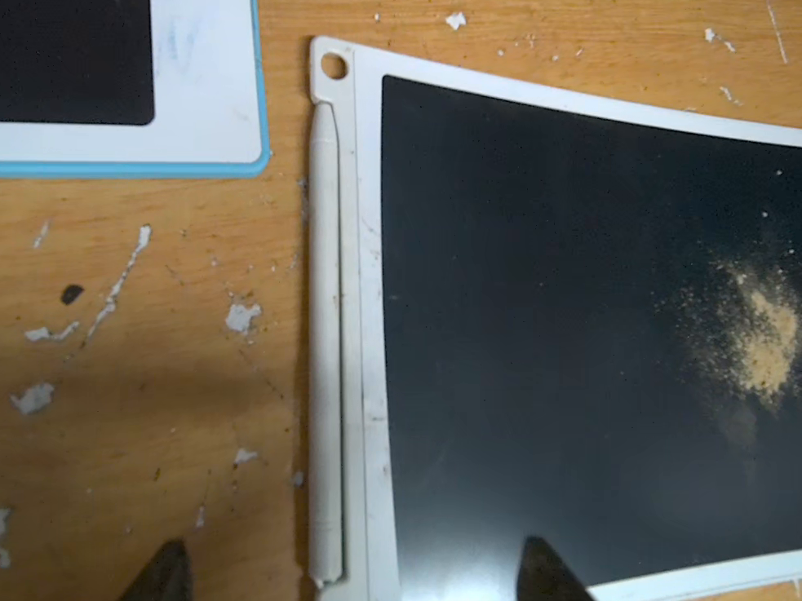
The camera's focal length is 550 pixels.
If this photo were mirrored horizontally, which would appear on the right, the white stylus seen at (x=325, y=336) or the larger blue-edged tablet seen at (x=201, y=14)?
Answer: the larger blue-edged tablet
If this photo were printed on thin paper and viewed through the back against a light, would the white stylus seen at (x=325, y=336) appear to the left or right of the larger blue-edged tablet seen at (x=201, y=14)?
Answer: left
With a dark bar growing down from the image's top, would the larger blue-edged tablet seen at (x=201, y=14) stay uncovered longer than the white stylus seen at (x=325, y=336)?
Answer: no
